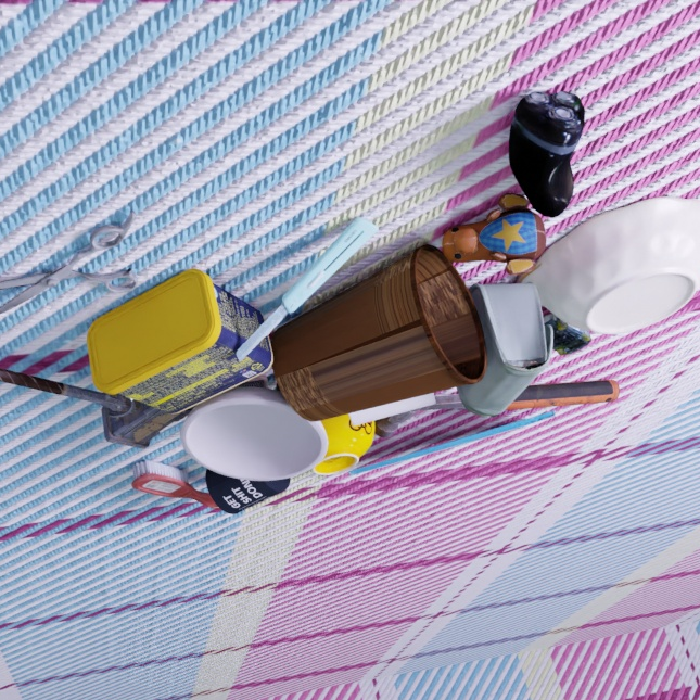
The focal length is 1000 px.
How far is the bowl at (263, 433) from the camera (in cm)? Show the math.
Edge pixels: (180, 435), (326, 436)
Actual span across the view: about 14.9 cm
Span in the image = sqrt((326 - 180)^2 + (436 - 435)^2) = 146 px
Distance = focal length * actual span / span in the image = 1000 * 14.9 / 146 = 102.1 cm
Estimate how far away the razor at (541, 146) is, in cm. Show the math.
Edge pixels: (563, 91), (543, 216)
Actual span across the view: about 10.1 cm
Span in the image = sqrt((563 - 543)^2 + (216 - 91)^2) = 127 px
Distance = focal length * actual span / span in the image = 1000 * 10.1 / 127 = 79.5 cm
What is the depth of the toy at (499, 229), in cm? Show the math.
Edge pixels: (440, 239), (545, 239)
Actual span across the view: about 9.4 cm
Span in the image = 545 - 440 = 105 px
Distance = focal length * actual span / span in the image = 1000 * 9.4 / 105 = 89.5 cm
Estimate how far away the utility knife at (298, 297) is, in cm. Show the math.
Edge pixels: (371, 221), (236, 357)
Actual span across the view: about 16.5 cm
Span in the image = sqrt((371 - 236)^2 + (357 - 221)^2) = 192 px
Distance = focal length * actual span / span in the image = 1000 * 16.5 / 192 = 85.9 cm
